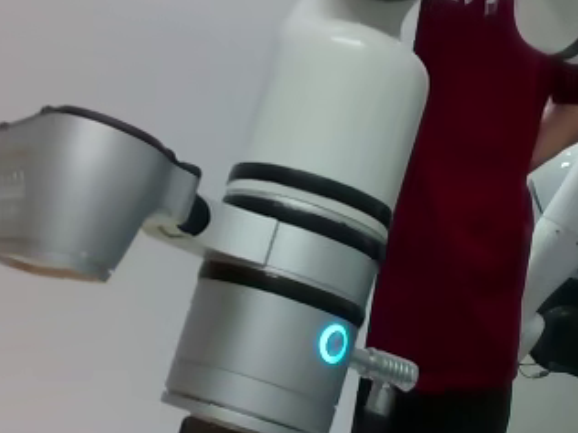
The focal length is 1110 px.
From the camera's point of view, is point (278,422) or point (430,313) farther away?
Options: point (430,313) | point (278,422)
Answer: point (430,313)
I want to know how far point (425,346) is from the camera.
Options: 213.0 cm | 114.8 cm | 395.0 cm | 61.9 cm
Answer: 114.8 cm
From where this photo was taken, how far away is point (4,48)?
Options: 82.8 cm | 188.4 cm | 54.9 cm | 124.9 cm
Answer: 82.8 cm
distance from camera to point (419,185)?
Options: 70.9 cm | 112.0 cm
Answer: 112.0 cm
